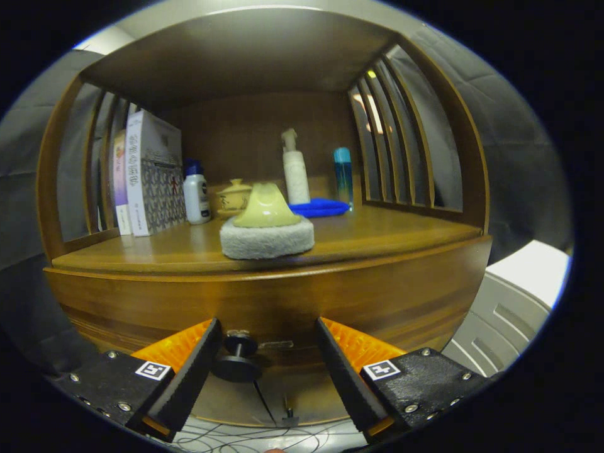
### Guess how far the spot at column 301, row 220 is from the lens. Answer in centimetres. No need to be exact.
17 centimetres

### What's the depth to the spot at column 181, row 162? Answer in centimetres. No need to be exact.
38 centimetres

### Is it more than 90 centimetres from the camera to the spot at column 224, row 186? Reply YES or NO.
NO

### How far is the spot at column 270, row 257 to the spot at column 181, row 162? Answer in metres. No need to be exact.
0.38 metres

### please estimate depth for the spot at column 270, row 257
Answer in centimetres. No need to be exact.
14 centimetres

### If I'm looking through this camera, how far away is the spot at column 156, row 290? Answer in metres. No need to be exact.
0.12 metres

